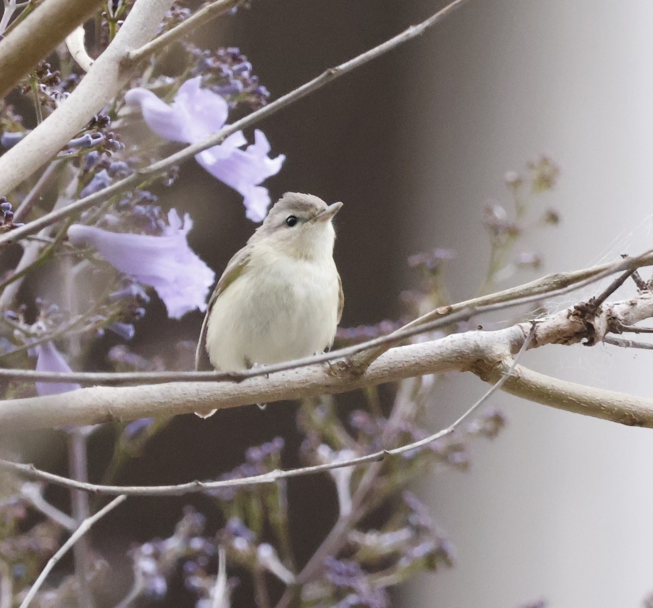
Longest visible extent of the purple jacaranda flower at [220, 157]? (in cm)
5.2
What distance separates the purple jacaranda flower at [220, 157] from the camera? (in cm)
34.4
